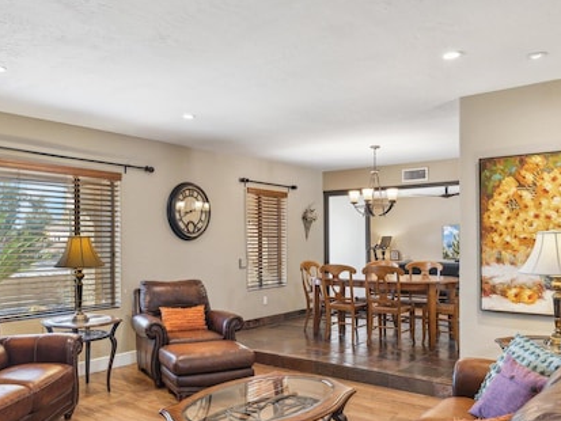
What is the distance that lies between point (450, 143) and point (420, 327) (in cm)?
276

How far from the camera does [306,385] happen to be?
9.95 feet

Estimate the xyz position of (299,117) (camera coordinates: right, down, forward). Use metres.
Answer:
(0.17, -0.89, 4.87)

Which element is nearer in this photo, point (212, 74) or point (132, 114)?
point (212, 74)

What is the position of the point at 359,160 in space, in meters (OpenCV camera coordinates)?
(1.15, -0.73, 7.55)

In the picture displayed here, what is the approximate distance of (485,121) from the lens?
4219 mm

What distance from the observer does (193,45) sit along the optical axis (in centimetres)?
301

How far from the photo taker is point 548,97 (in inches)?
156

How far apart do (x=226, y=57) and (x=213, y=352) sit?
7.83 feet

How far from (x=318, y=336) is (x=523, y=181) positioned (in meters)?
3.22

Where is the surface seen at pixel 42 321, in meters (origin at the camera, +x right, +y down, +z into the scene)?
(-2.19, 1.02, 4.31)

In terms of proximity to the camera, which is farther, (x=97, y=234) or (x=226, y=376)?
(x=97, y=234)

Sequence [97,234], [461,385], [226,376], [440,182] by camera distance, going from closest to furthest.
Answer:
[461,385]
[226,376]
[97,234]
[440,182]

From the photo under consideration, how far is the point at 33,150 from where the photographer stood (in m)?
4.46

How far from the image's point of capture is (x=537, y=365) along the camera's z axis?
2293 millimetres

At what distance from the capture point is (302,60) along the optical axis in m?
3.34

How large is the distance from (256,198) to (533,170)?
13.0 feet

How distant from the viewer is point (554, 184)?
12.7 feet

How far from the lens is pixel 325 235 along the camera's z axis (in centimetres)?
856

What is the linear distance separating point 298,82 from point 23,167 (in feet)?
8.54

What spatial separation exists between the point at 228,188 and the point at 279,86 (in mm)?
2994

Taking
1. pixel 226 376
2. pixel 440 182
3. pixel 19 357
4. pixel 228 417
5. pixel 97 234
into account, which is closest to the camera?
pixel 228 417

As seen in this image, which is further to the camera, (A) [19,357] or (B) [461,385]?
(A) [19,357]
